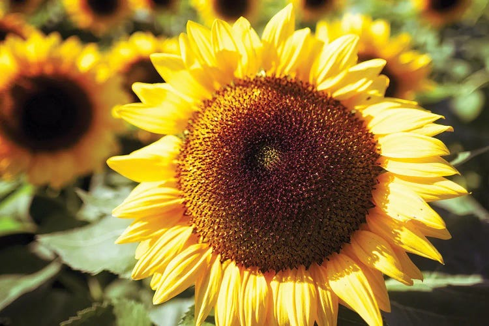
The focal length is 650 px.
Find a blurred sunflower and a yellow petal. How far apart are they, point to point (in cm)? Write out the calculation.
Blurred sunflower: pixel (386, 49), depth ~ 63.0 cm
Yellow petal: pixel (428, 186), depth ~ 35.6 cm
Gap in the image plane ~ 12.9 cm
Depth gap = 63.0 - 35.6 = 27.4 cm
Distance = sqrt(gap in the image plane**2 + depth gap**2) = sqrt(12.9**2 + 27.4**2) = 30.3 cm
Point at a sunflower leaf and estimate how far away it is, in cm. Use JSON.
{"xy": [93, 248], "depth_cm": 44.3}
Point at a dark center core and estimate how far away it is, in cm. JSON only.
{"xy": [276, 174], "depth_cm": 38.2}
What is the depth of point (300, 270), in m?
0.37
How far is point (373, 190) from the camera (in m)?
0.38
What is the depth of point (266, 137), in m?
0.39
